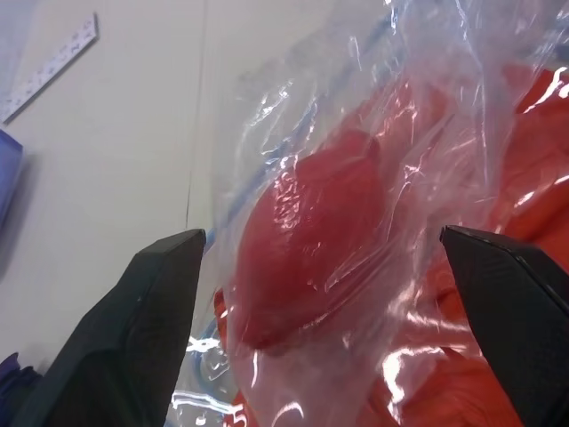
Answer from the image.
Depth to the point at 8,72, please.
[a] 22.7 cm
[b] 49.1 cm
b

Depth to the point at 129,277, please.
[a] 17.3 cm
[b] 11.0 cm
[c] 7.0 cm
c

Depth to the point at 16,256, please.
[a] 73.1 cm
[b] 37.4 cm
b

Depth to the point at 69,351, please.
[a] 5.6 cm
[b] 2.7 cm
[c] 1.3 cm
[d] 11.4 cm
a

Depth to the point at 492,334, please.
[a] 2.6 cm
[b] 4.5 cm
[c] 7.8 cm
c

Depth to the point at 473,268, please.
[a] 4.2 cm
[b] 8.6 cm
b

